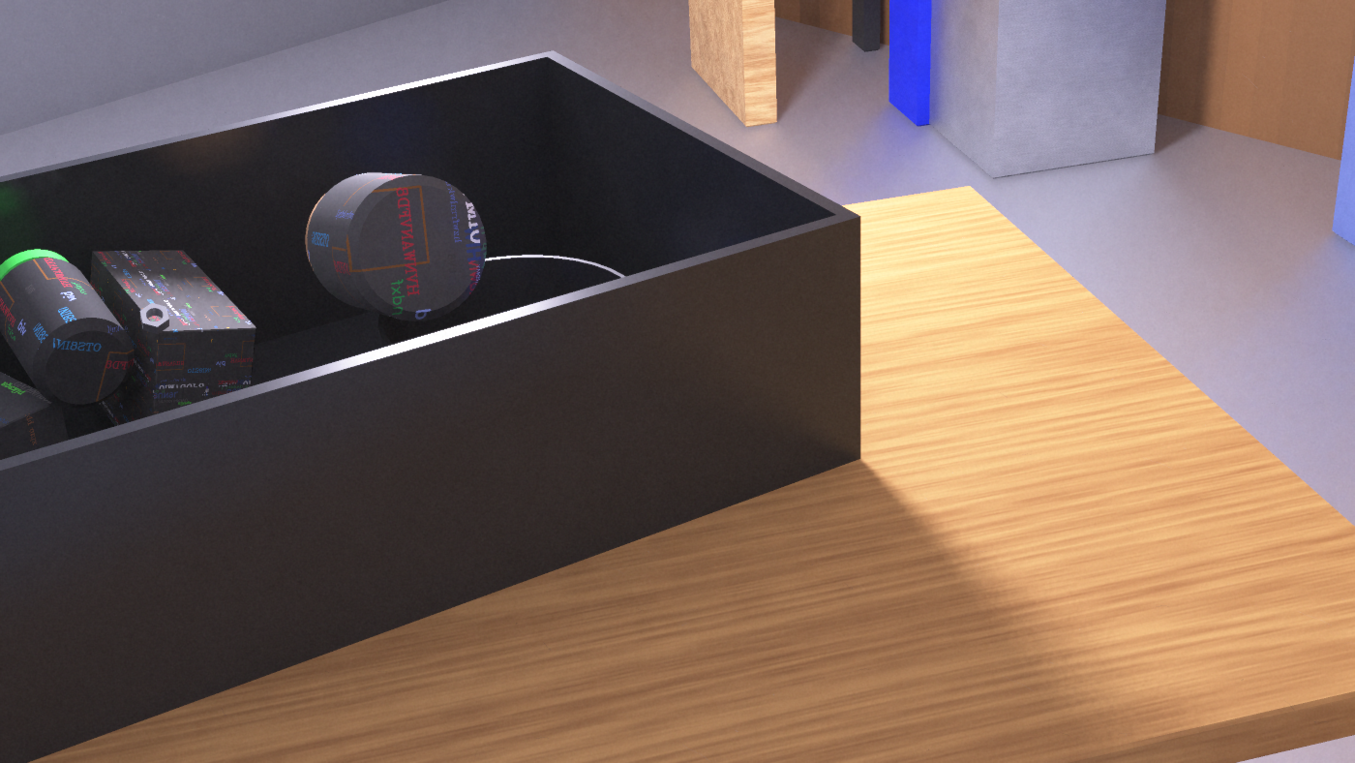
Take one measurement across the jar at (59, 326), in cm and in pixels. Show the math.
True size ≈ 6.1 cm
Edges: (18, 358), (99, 297)
Size in the image = √((99 - 18)² + (358 - 297)²) = 101 px
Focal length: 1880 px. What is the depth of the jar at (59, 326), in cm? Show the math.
Distance from the camera = focal length · true size / size in the image = 1880 · 6.1 / 101 = 113.5 cm
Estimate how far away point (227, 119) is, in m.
3.70
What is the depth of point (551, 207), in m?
1.48
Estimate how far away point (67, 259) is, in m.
1.29
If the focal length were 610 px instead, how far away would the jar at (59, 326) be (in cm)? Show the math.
Distance from the camera = focal length · true size / size in the image = 610 · 6.1 / 101 = 36.8 cm
